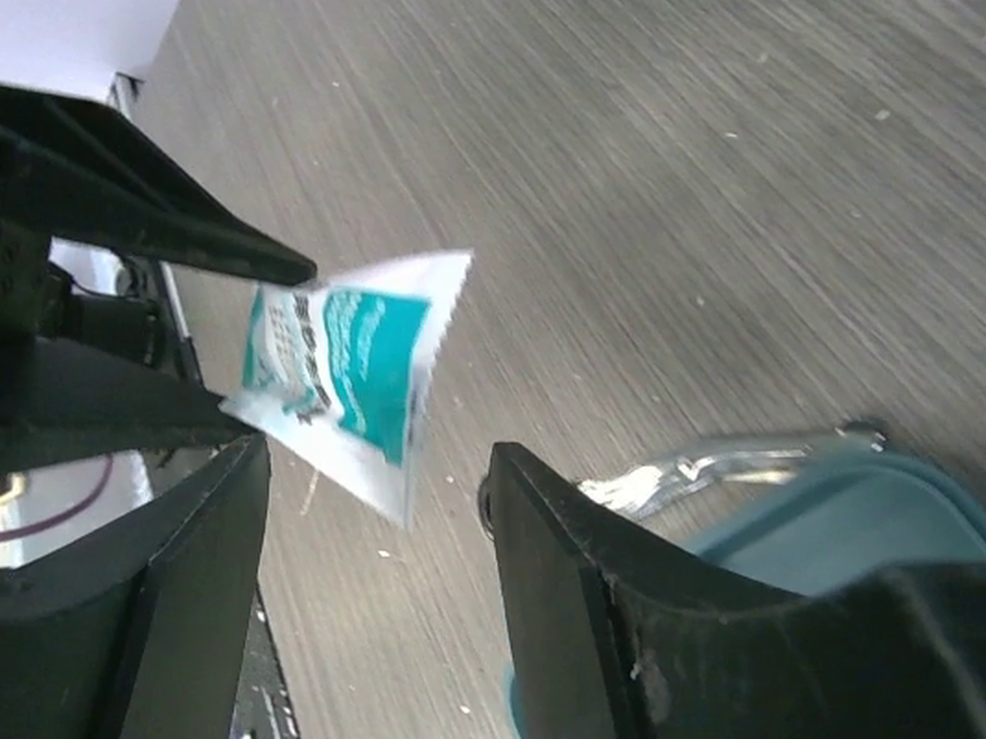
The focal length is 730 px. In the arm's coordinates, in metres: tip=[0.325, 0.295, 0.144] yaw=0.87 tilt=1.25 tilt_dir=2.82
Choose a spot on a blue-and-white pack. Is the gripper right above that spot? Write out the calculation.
Blue-and-white pack: pixel (343, 349)
Going straight down, the gripper lands at: (392, 455)
Gap right in the image ≈ -0.013 m
Gap up in the image ≈ 0.025 m
Image right, in the arm's axes = (cos(yaw), sin(yaw)) = (cos(0.87), sin(0.87)) = (0.645, 0.764)
Image up, in the arm's axes = (-sin(yaw), cos(yaw)) = (-0.764, 0.645)
Move = gap right · image right + gap up · image up = -0.013 · (0.645, 0.764) + 0.025 · (-0.764, 0.645) = (-0.027, 0.006) m
Target = tip + move = (0.325, 0.295) + (-0.027, 0.006) = (0.298, 0.301) m
Distance to move = √((-0.027)² + 0.006²) = 0.028 m
Lined up (within 0.02 m)? 0.028 ≥ 0.02, so no
